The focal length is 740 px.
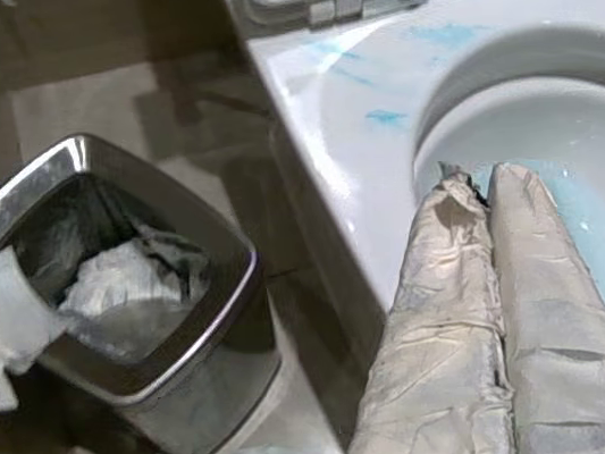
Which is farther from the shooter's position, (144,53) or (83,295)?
(144,53)

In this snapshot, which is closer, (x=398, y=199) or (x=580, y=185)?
(x=398, y=199)

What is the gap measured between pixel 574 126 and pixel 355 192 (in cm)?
26.0

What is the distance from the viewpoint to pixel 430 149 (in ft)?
1.958

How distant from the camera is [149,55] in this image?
107.8 centimetres

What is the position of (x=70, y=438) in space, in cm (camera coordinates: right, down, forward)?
(-25.4, 23.8, 87.2)

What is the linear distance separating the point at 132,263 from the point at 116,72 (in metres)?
0.408

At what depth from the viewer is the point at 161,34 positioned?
3.434 feet

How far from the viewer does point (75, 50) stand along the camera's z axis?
3.404 feet

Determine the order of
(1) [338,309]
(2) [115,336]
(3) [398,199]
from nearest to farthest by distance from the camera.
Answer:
(3) [398,199] → (2) [115,336] → (1) [338,309]

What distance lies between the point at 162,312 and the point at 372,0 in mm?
329

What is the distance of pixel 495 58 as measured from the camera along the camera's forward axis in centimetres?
58.7

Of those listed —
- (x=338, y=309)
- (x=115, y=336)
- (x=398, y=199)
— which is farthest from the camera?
(x=338, y=309)

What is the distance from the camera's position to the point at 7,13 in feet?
3.128

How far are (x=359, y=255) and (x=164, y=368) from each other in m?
0.194

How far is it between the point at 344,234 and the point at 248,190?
0.517 metres

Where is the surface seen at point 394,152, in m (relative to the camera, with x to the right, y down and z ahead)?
(0.067, -0.052, 0.522)

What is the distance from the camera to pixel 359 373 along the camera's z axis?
2.911 ft

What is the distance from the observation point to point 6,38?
988 millimetres

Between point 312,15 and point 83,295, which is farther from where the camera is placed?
point 83,295

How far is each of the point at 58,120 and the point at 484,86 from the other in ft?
2.161

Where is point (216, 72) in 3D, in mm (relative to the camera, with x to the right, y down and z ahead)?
(-118, -221, 1095)

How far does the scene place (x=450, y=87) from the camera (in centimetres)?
57.3
